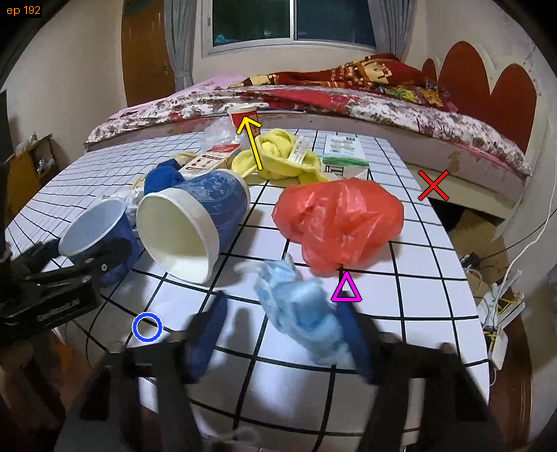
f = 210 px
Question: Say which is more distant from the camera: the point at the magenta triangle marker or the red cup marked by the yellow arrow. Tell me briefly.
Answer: The red cup marked by the yellow arrow is further.

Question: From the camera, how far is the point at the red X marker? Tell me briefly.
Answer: Approximately 533 millimeters.

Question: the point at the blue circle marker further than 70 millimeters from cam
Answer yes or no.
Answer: Yes

